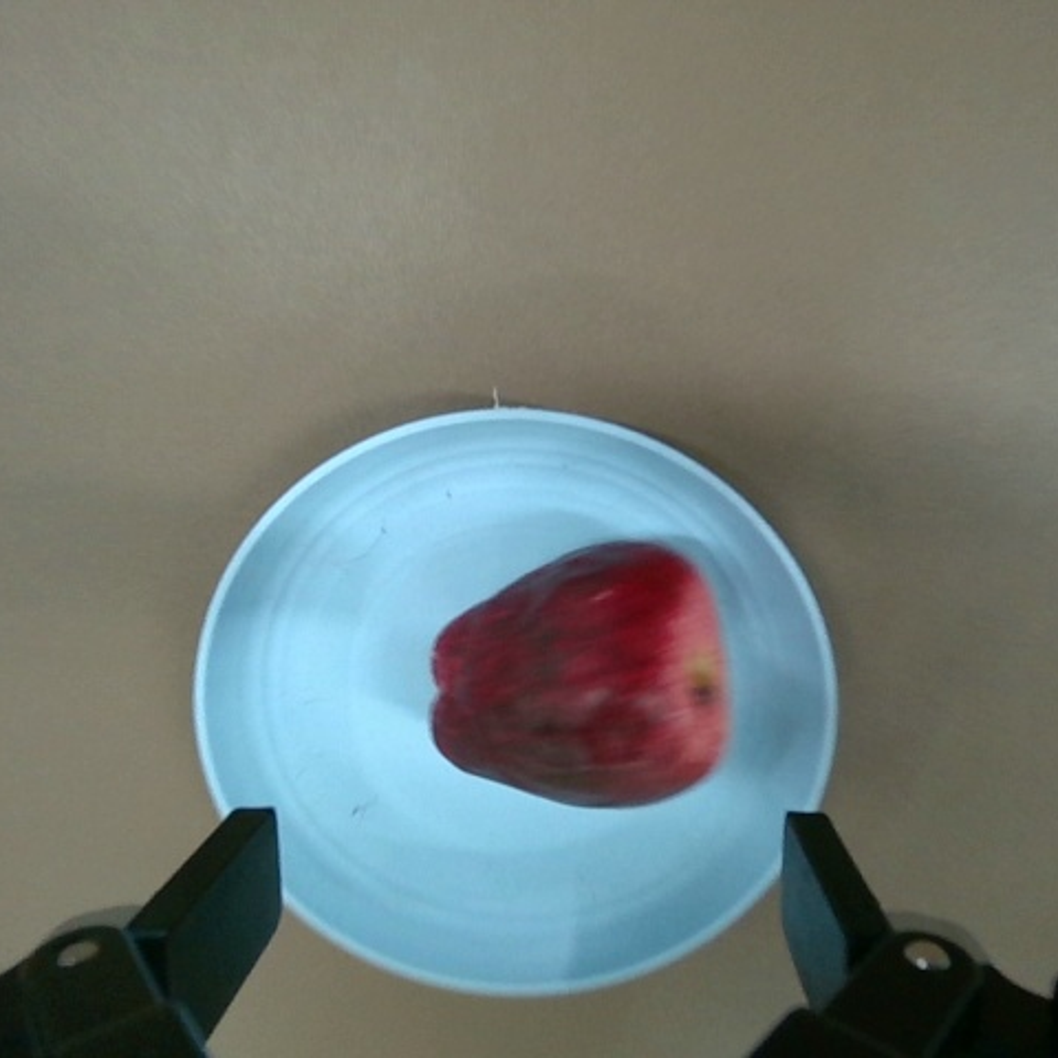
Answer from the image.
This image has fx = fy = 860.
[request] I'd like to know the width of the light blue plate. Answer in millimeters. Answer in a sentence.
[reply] From the image, the width of the light blue plate is estimated at 197 millimetres.
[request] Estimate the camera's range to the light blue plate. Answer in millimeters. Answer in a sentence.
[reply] The depth at the light blue plate is 296 millimetres.
